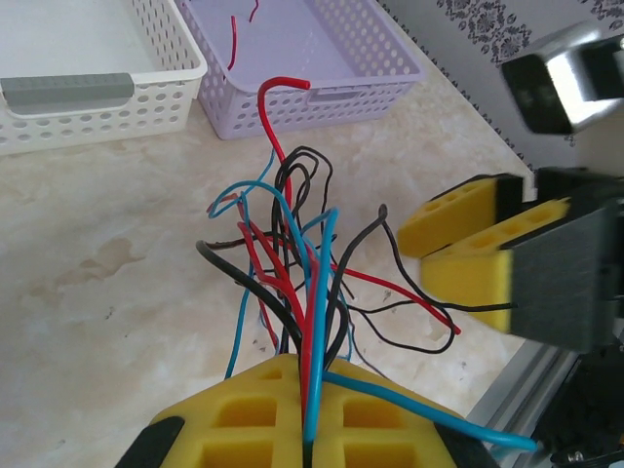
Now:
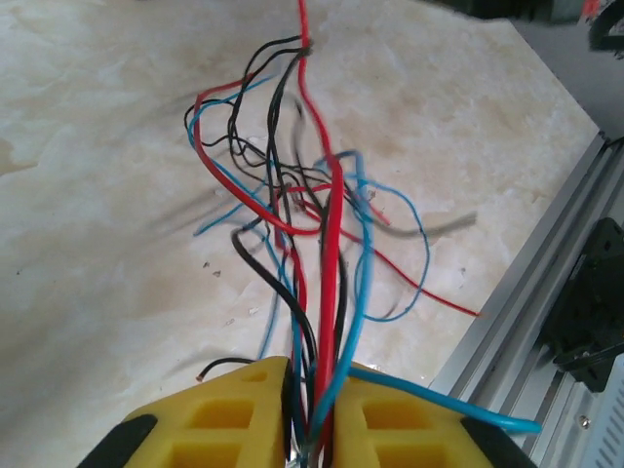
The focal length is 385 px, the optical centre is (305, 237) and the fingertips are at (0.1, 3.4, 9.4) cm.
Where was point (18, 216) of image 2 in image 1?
[130, 294]
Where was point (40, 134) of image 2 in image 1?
[150, 236]
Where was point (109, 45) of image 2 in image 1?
[200, 173]
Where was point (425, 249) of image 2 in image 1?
[432, 339]
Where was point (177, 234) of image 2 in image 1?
[236, 316]
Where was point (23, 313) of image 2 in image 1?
[125, 367]
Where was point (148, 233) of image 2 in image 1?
[215, 313]
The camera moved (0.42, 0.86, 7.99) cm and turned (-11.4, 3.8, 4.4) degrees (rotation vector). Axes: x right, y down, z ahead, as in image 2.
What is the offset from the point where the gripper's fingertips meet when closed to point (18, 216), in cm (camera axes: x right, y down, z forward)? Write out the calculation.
Match in image 1: (130, 294)
Lens distortion: small
With the camera's turn undone = (130, 294) rotated by (11.4, -3.8, -4.4) degrees = (103, 232)
Shift in x = 103 - 18 = 85 px
Pixels from centre = 103 - 305 = -202 px
Depth = (focal length * move right - pixels from centre * move ahead) / shift = (385 * 0.42 - (-202) * 7.99) / 85 = (161.7 - (-1613.98)) / 85 = 1775.68 / 85 = 20.9 cm
Right of the camera ≈ -15.8 cm
Down from the camera ≈ -1.1 cm
From the fingertips = (right, down, depth) - fingertips = (-15.8, -1.1, 20.9) - (0.1, 3.4, 9.4) = (-15.9, -4.5, 11.5) cm
If I closed now, would that point be between the fingertips? no
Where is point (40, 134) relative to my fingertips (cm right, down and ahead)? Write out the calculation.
Match in image 1: (150, 236)
Lens distortion: small
With the camera's turn undone = (150, 236) rotated by (11.4, -3.8, -4.4) degrees = (114, 171)
Shift in x = 114 - 40 = 74 px
Pixels from centre = 114 - 305 = -191 px
Depth = (focal length * move right - pixels from centre * move ahead) / shift = (385 * 0.42 - (-191) * 7.99) / 74 = (161.7 - (-1526.09)) / 74 = 1687.79 / 74 = 22.8 cm
Right of the camera ≈ -15.9 cm
Down from the camera ≈ -6.2 cm
From the fingertips = (right, down, depth) - fingertips = (-15.9, -6.2, 22.8) - (0.1, 3.4, 9.4) = (-16.0, -9.6, 13.4) cm
If I closed now, would that point be between the fingertips? no
